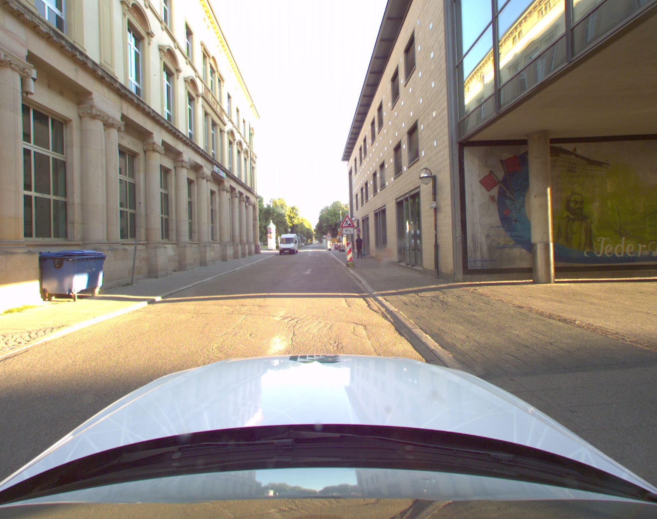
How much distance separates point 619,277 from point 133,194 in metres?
17.7

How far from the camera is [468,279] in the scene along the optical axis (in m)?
9.57

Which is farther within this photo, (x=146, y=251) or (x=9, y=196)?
(x=146, y=251)

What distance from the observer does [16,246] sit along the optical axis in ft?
22.2

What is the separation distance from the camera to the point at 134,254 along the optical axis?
39.6ft

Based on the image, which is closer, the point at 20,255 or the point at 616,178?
the point at 20,255

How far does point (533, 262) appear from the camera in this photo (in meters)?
9.29

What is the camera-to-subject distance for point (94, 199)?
9.46m

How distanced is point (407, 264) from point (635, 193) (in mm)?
7732

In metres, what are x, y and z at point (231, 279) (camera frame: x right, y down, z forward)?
(-4.34, 0.84, 13.39)

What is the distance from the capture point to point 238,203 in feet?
89.7

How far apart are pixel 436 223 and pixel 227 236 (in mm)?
18034

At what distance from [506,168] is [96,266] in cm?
1251

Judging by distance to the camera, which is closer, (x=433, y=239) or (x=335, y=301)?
(x=335, y=301)

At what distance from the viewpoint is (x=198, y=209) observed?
18987 millimetres

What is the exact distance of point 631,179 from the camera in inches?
378

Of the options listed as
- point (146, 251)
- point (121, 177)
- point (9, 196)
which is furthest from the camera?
point (146, 251)

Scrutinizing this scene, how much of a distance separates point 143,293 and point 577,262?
13.3 metres

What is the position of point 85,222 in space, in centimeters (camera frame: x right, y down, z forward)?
(-787, -117, 939)

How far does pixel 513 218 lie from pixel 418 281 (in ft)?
11.1

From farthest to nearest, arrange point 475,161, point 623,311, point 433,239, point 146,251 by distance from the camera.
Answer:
point 146,251, point 433,239, point 475,161, point 623,311

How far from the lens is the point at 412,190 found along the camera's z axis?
1316 cm

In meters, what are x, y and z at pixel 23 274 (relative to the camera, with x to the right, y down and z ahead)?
(-7.28, 0.36, 6.90)
